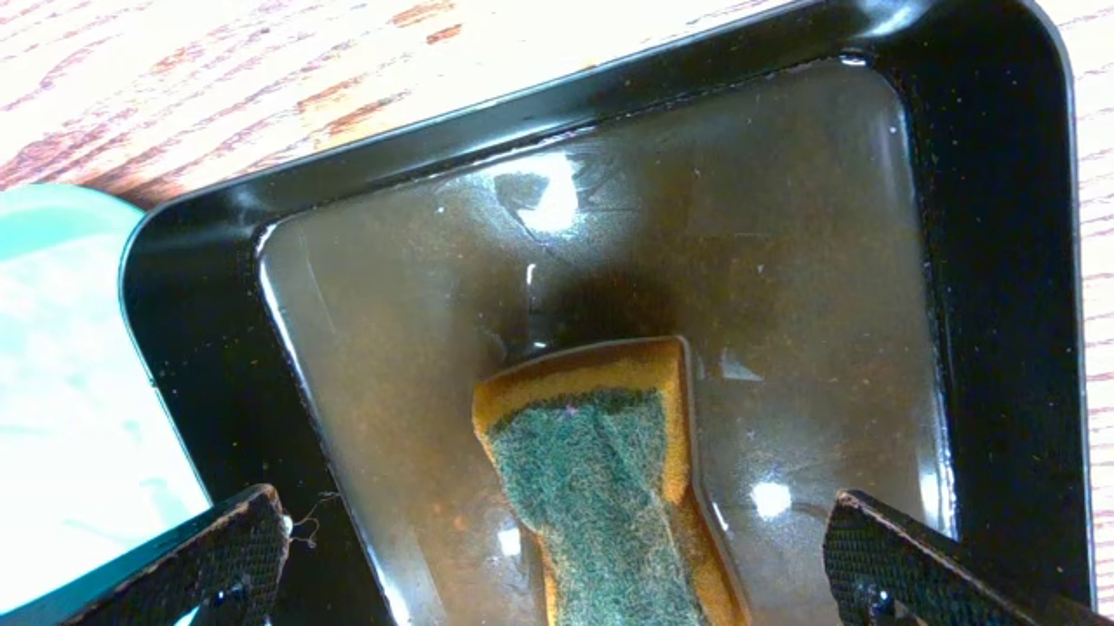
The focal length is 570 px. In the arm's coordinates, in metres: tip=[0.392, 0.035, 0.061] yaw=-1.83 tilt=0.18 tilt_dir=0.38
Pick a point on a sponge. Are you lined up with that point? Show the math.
Sponge: at (582, 414)
Spot straight below the gripper: (569, 421)
Offset right in the picture ≈ 0.003 m
Offset up in the picture ≈ 0.002 m
Picture right, in the arm's axes = (cos(yaw), sin(yaw)) = (cos(-1.83), sin(-1.83)) = (-0.256, -0.967)
Picture up, in the arm's axes = (-sin(yaw), cos(yaw)) = (0.967, -0.256)
Move = offset right × picture right + offset up × picture up = 0.003 × (-0.256, -0.967) + 0.002 × (0.967, -0.256) = (0.001, -0.003) m
New position = tip + move = (0.392, 0.035) + (0.001, -0.003) = (0.393, 0.032) m
Distance to move = √(0.001² + (-0.003)²) = 0.003 m
Lined up (within 0.02 m)? 0.003 < 0.02, so yes
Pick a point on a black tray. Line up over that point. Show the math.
Black tray: at (968, 54)
Spot straight below the gripper: (569, 421)
Offset right in the picture ≈ 0.073 m
Offset up in the picture ≈ 0.077 m
Picture right, in the arm's axes = (cos(yaw), sin(yaw)) = (cos(-1.83), sin(-1.83)) = (-0.256, -0.967)
Picture up, in the arm's axes = (-sin(yaw), cos(yaw)) = (0.967, -0.256)
Move = offset right × picture right + offset up × picture up = 0.073 × (-0.256, -0.967) + 0.077 × (0.967, -0.256) = (0.056, -0.090) m
New position = tip + move = (0.392, 0.035) + (0.056, -0.090) = (0.448, -0.055) m
Distance to move = √(0.056² + (-0.090)²) = 0.106 m
Lined up to begin with (within 0.02 m)? 0.106 ≥ 0.02, so no
